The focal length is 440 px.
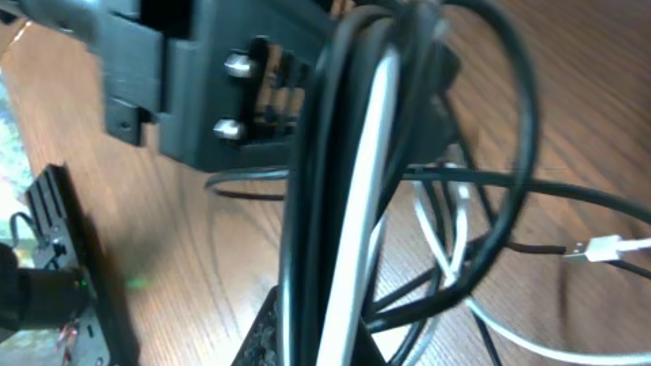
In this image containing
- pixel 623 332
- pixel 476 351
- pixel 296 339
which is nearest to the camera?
pixel 296 339

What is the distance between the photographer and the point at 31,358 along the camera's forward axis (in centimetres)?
45.3

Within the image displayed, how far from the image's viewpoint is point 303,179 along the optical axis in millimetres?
73

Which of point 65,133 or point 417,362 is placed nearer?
point 417,362

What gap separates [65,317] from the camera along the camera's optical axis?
1.462 ft

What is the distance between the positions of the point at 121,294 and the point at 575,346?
16.97 inches

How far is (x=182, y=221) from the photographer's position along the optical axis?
1.529 ft

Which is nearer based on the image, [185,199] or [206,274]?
[206,274]

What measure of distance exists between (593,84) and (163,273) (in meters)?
0.422

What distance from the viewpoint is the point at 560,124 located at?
1.059 feet

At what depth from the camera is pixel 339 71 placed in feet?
0.251

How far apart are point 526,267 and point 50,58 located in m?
0.743

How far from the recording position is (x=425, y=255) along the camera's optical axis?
0.344 meters

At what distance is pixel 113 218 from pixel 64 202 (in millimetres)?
83

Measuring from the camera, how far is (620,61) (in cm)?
31.5

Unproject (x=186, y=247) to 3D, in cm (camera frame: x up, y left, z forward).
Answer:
(-6.7, 14.6, 45.5)

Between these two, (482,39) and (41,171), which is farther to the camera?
(41,171)

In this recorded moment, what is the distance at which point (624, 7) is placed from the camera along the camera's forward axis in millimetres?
322

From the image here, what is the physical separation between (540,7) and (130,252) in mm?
468

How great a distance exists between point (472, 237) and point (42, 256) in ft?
1.596

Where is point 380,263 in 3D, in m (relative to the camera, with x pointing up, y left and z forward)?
(-0.064, -0.043, 0.356)

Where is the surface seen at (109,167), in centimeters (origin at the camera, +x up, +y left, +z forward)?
(2.0, 27.6, 54.5)

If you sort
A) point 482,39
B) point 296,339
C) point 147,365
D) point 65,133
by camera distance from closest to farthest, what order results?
point 296,339 → point 482,39 → point 147,365 → point 65,133
